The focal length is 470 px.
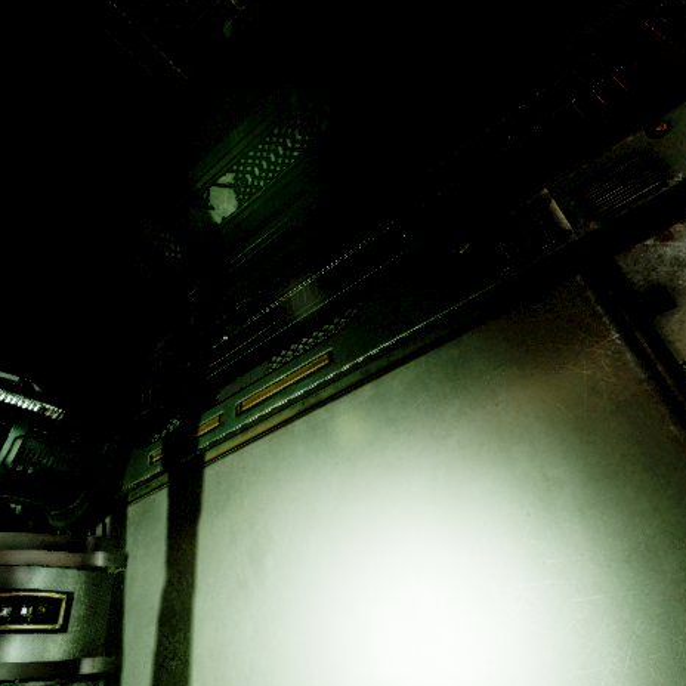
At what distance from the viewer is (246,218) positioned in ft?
10.8

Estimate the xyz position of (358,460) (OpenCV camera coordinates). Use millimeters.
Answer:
(61, 488, 1916)

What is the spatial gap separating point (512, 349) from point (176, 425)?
2.14 m

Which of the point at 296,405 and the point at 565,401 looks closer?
the point at 565,401

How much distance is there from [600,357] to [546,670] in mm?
930

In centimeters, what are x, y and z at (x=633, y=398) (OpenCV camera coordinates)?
(86, 17, 143)

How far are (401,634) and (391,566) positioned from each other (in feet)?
0.69

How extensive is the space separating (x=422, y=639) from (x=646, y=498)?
79 centimetres

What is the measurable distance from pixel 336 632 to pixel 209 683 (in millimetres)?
679

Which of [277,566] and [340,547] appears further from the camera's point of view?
[277,566]

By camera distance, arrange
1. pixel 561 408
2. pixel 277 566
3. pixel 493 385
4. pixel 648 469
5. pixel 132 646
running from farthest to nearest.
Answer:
pixel 132 646 → pixel 277 566 → pixel 493 385 → pixel 561 408 → pixel 648 469

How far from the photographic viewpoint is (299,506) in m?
1.99

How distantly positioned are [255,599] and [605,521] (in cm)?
137

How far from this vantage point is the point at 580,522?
1.35m

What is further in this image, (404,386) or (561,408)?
(404,386)

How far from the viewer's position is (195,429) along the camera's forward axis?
263cm

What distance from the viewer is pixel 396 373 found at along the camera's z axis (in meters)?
2.00

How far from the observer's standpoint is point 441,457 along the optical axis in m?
1.70

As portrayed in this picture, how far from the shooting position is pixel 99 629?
2.36m

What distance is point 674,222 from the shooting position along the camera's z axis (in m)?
1.60

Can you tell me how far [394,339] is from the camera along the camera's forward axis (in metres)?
2.04

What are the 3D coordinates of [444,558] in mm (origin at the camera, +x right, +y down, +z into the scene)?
(333, 715, 1530)

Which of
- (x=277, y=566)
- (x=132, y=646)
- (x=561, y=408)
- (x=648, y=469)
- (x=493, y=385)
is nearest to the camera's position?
(x=648, y=469)
